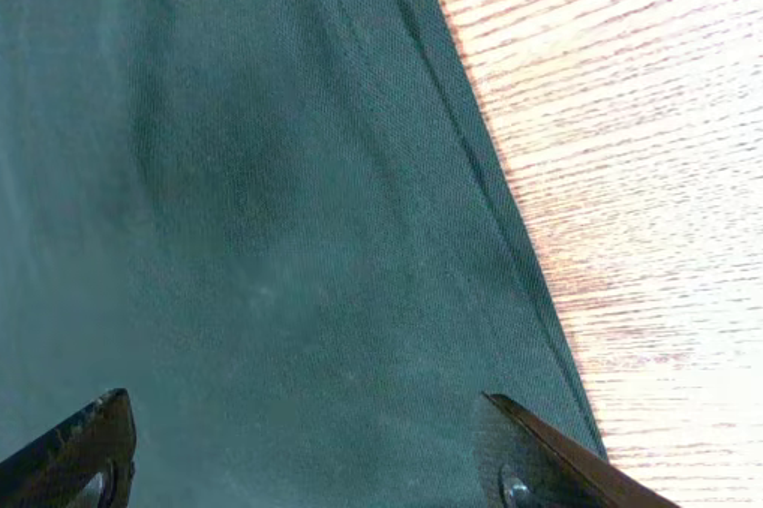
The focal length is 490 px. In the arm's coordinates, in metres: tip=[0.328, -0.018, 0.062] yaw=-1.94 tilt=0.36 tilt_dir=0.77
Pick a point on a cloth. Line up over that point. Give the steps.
Cloth: pixel (180, 209)
Going straight down, the gripper lands at: (387, 283)
Offset right in the picture ≈ -0.079 m
Offset up in the picture ≈ 0.020 m
Picture right, in the arm's axes = (cos(yaw), sin(yaw)) = (cos(-1.94), sin(-1.94)) = (-0.361, -0.933)
Picture up, in the arm's axes = (-sin(yaw), cos(yaw)) = (0.933, -0.361)
Move = offset right × picture right + offset up × picture up = -0.079 × (-0.361, -0.933) + 0.020 × (0.933, -0.361) = (0.047, 0.066) m
Goal = tip + move = (0.328, -0.018) + (0.047, 0.066) = (0.375, 0.048) m
Length of the move = √(0.047² + 0.066²) = 0.081 m
Lined up to begin with (within 0.02 m)? 0.081 ≥ 0.02, so no
